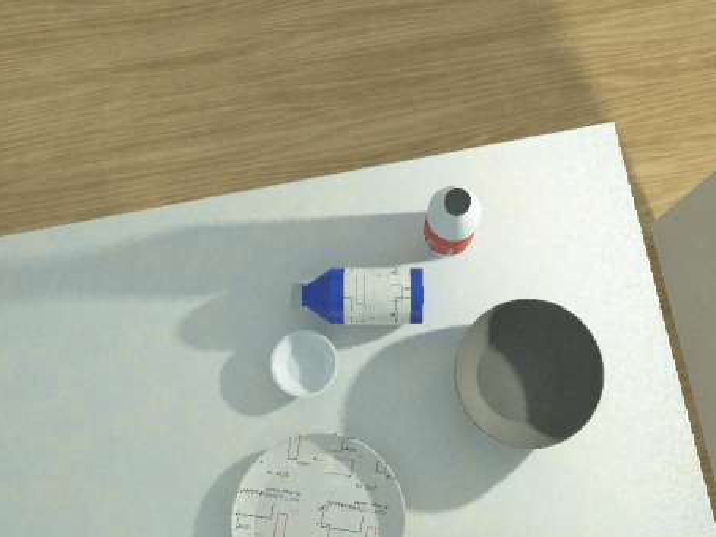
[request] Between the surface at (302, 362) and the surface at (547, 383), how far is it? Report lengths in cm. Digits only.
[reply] 30.7
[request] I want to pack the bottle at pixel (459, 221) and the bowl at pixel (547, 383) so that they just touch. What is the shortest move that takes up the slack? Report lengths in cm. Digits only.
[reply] 8.4
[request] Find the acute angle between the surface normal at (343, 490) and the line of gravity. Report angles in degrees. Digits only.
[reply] 0
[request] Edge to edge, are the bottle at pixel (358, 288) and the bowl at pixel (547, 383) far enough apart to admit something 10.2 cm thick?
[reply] No.
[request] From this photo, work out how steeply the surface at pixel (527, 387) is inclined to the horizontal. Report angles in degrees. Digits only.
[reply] 0
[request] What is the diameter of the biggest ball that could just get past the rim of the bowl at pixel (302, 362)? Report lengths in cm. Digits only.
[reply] 7.5
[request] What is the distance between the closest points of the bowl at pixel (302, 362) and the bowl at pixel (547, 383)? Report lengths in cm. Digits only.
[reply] 14.3
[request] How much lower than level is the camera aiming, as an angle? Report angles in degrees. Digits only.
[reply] 79
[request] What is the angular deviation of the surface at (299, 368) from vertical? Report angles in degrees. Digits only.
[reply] 90
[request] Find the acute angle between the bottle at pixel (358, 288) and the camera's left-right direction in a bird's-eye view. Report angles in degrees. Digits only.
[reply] 0
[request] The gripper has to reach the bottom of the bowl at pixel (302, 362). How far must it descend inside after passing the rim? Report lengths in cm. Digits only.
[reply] 1.9
